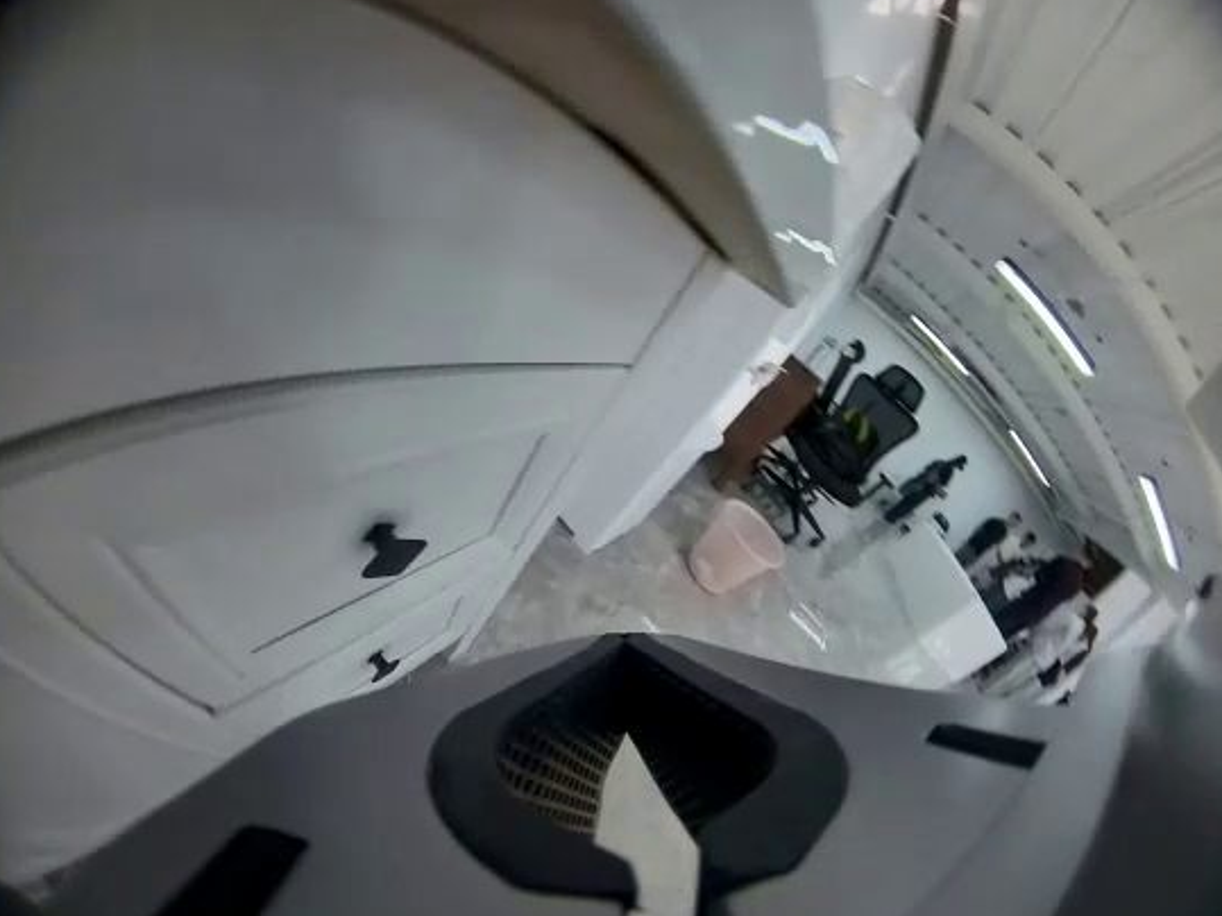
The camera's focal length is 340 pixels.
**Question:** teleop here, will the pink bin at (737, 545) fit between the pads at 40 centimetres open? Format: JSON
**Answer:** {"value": true}

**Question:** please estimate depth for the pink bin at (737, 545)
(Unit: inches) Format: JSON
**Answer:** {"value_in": 40.9}

